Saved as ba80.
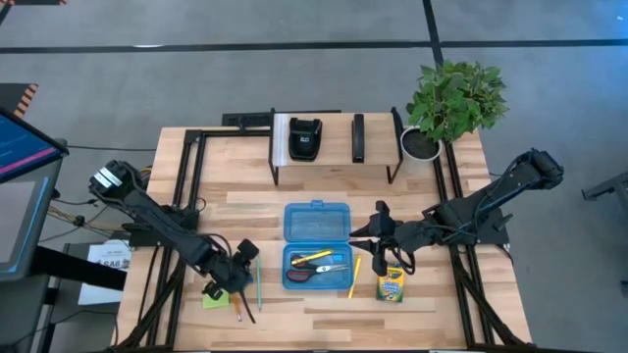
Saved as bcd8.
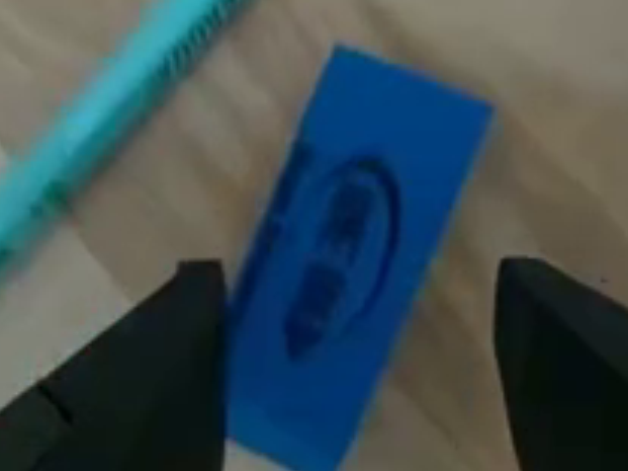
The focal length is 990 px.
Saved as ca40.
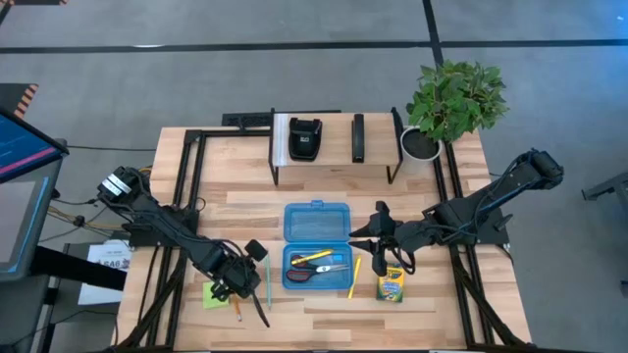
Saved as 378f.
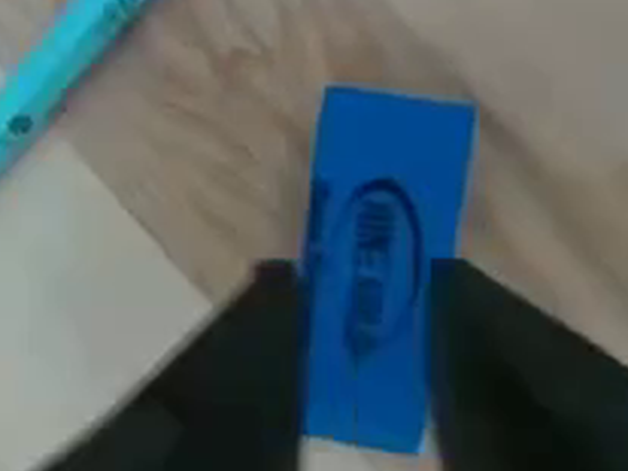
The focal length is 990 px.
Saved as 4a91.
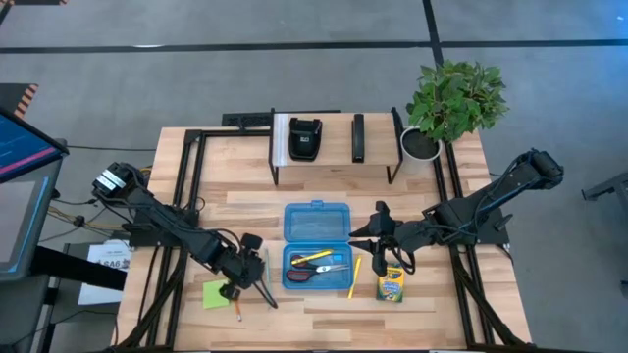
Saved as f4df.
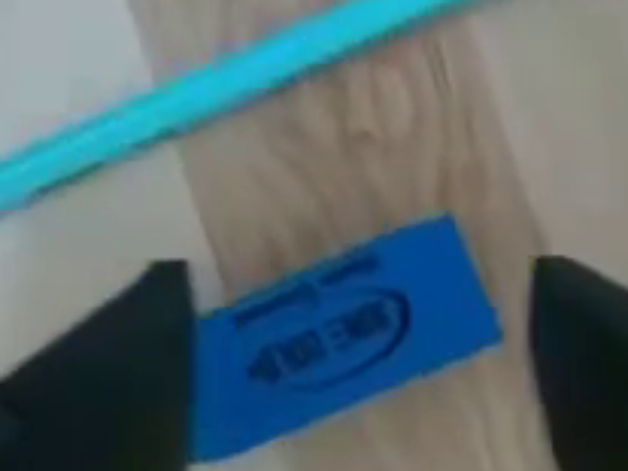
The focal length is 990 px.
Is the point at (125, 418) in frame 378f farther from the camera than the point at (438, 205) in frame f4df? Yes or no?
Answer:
No
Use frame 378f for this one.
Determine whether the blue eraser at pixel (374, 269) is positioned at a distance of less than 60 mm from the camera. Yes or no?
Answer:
No
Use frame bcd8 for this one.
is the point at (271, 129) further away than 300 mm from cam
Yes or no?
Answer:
No
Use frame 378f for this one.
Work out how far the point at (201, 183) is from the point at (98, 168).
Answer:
15 mm
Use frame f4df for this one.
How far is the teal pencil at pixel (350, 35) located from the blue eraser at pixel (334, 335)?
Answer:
44 mm
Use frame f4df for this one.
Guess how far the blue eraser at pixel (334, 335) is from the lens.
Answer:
146 mm
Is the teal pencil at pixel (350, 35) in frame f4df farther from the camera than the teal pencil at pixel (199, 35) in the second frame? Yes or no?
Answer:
Yes
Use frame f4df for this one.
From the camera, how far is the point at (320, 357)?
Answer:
145 mm
